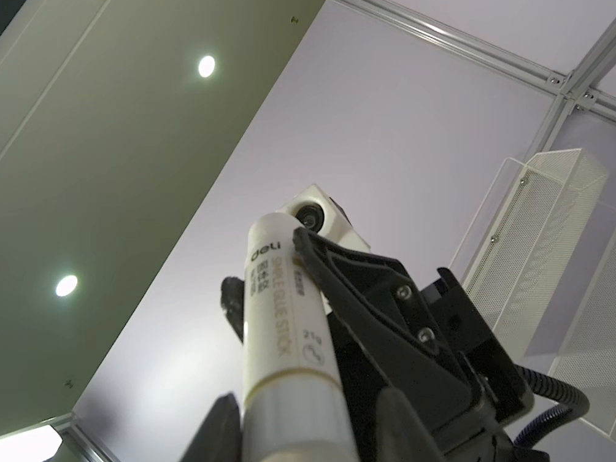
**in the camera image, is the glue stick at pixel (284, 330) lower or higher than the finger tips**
higher

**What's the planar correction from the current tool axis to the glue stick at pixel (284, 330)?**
0.006 m to the left and 0.008 m up

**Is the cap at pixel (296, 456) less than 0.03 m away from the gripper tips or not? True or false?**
true

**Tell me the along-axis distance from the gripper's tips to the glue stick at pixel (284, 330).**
0.016 m

